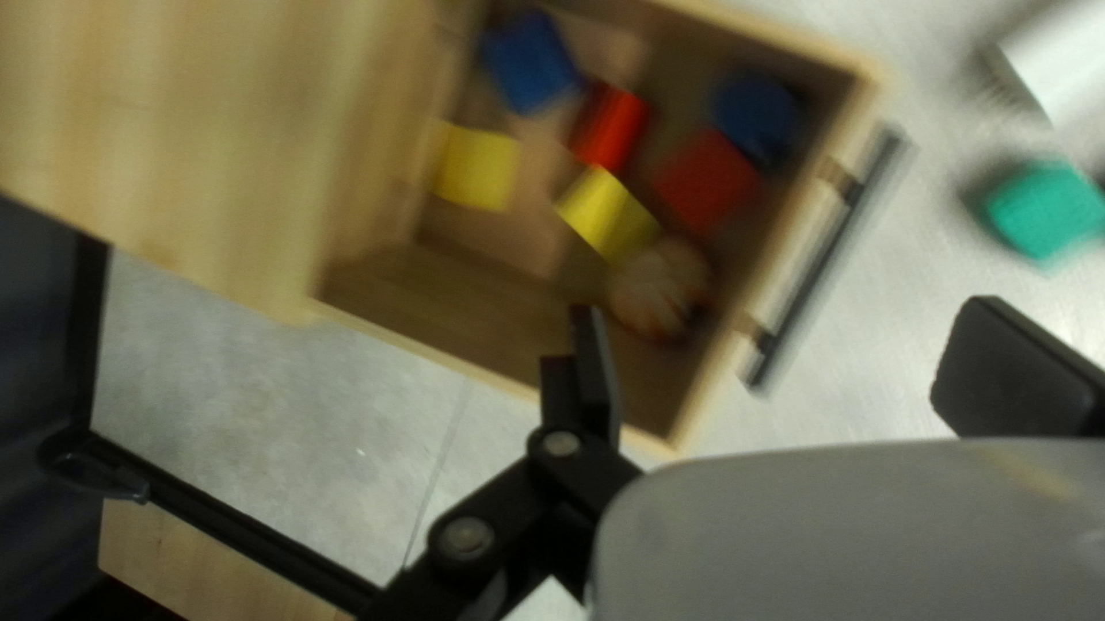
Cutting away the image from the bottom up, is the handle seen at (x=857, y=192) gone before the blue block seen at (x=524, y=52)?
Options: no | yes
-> yes
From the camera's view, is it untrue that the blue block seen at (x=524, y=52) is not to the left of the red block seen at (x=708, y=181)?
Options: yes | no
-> yes
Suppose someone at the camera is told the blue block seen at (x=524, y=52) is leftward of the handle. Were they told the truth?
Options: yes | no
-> yes
